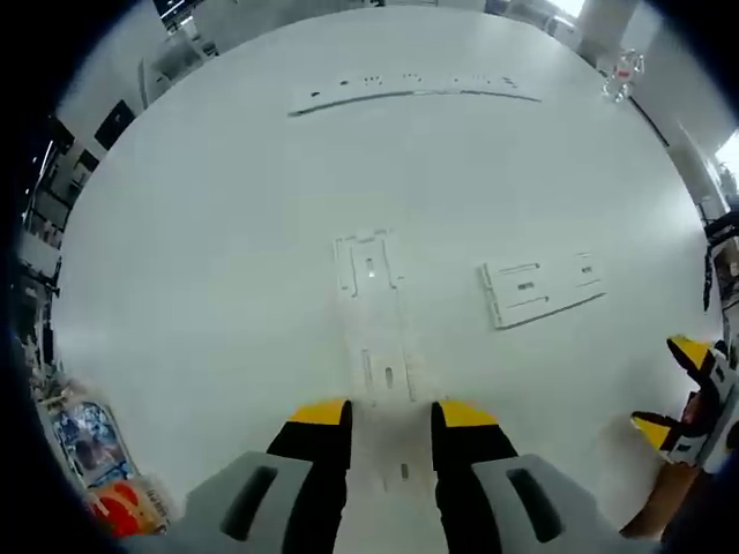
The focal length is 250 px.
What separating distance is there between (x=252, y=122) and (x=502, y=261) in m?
0.30

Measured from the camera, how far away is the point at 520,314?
0.15 meters

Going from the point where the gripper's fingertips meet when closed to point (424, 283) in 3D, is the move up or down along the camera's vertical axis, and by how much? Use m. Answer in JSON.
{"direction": "up", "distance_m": 0.052}

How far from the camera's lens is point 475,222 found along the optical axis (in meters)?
0.16

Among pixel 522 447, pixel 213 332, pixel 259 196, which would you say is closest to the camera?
pixel 522 447

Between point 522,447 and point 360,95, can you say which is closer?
point 522,447

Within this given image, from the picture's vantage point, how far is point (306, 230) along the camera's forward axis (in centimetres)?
16.5

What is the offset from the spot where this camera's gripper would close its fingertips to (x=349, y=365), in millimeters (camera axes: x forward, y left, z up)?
(15, 20, 3)

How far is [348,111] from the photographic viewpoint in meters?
0.19

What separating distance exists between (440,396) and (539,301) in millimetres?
95

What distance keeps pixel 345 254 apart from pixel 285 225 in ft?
0.18

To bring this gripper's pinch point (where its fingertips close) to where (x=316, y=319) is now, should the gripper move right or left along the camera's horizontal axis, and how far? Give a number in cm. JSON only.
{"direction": "left", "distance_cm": 4.2}

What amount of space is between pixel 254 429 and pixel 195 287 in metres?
0.13

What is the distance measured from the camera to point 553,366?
13.5 cm

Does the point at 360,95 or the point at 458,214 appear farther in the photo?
the point at 360,95

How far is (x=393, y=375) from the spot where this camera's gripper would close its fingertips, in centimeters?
1.0

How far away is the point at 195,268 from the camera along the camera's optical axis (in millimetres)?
166

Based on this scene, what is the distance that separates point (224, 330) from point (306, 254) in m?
0.09

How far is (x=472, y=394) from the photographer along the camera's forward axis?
13.6cm

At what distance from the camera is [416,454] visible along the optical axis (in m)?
0.12

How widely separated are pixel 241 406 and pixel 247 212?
0.15m

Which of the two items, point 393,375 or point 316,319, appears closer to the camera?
point 393,375

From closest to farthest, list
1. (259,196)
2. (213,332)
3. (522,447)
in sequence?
(522,447)
(213,332)
(259,196)

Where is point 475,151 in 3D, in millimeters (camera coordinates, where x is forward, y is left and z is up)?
(177, -76, 115)

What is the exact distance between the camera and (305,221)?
16.7 centimetres

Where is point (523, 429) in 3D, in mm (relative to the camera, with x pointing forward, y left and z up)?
(126, -93, -98)

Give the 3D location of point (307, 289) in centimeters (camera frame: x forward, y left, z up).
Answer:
(15.7, 5.3, -0.2)
